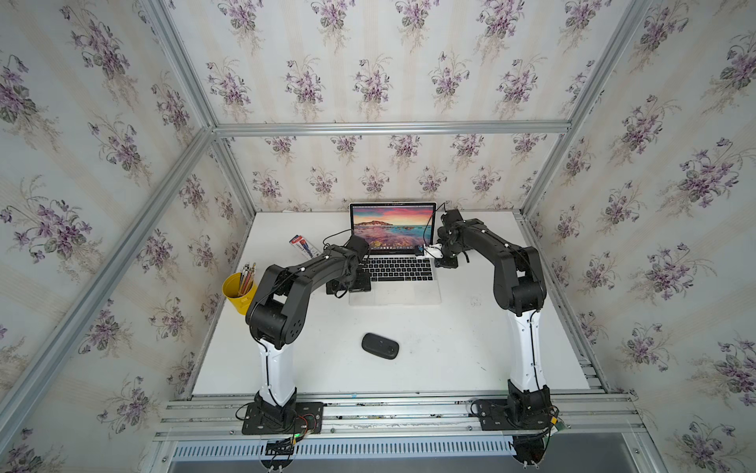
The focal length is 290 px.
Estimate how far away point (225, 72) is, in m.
0.846
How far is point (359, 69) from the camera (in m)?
0.857
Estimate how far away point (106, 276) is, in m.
0.569
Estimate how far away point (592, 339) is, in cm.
91.5
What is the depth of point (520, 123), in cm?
96.0
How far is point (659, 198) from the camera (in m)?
0.722
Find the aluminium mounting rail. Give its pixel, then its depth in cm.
(179, 420), 75.3 cm
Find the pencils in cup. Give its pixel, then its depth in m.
(247, 276), 0.840 m
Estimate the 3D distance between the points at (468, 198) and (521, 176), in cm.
21.7
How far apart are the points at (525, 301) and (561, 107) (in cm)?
71.7
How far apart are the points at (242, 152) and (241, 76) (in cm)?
27.6
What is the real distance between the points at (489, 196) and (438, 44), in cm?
62.8
